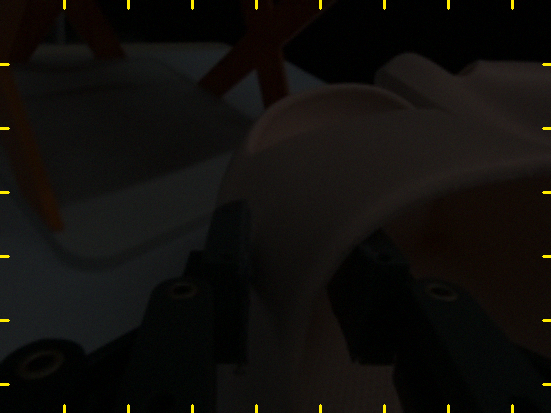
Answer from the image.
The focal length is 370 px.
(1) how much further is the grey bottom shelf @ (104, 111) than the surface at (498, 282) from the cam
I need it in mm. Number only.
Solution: 151
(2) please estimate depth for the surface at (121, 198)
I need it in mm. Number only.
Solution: 234
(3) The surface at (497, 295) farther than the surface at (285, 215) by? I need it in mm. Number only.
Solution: 65
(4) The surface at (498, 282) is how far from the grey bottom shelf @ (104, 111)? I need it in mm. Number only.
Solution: 307
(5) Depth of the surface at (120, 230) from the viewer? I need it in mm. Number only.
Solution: 213
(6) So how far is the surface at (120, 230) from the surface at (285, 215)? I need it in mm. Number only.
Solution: 151
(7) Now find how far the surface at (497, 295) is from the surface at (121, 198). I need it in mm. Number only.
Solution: 209
